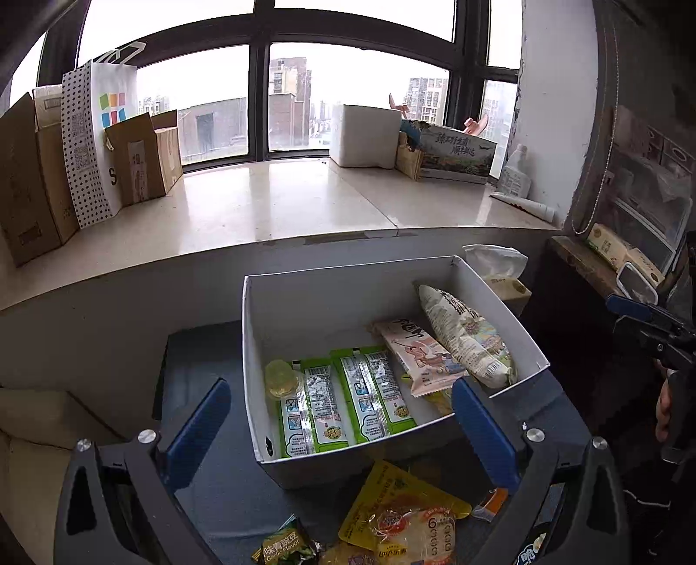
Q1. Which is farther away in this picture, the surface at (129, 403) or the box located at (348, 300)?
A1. the surface at (129, 403)

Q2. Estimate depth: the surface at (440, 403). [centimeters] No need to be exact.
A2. 28 centimeters

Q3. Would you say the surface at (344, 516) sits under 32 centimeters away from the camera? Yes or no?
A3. yes

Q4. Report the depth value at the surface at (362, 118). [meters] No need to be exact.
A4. 0.57 meters

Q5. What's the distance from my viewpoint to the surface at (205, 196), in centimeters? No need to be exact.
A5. 47 centimeters

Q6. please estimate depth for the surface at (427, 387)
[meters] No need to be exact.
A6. 0.24 meters

